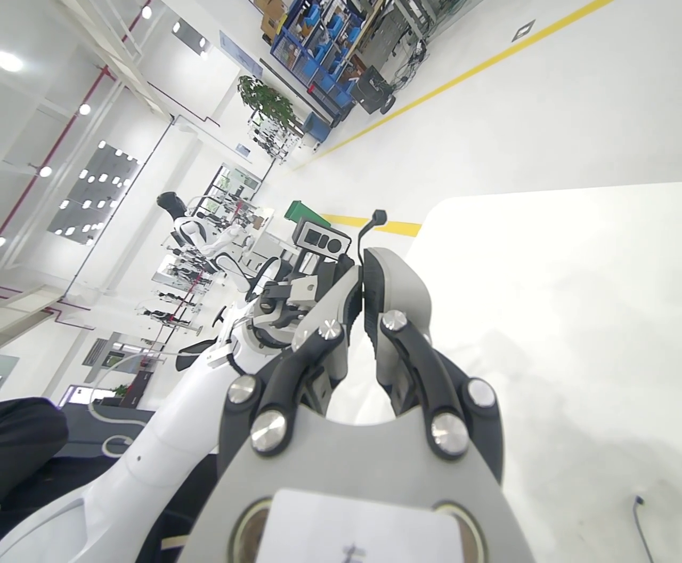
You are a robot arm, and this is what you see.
Q1. what is distance of pixel column 269, row 165 to the camera
No need to be exact.
A1. Close to 6.5 meters.

Q2. I'd like to know how much farther pixel column 484, row 67 is than pixel column 559, row 38 from where the camera is. No need to be exact.
A2. About 0.5 meters.

Q3. From where the camera stands, is pixel column 471, row 27 or pixel column 180, row 267 closer?
A3. Pixel column 471, row 27 is nearer the lens.

Q4. Pixel column 88, row 193 vs pixel column 404, row 179: how much deeper into the scene is the first? No need to be exact.
A4. I'd say 3.2 meters.

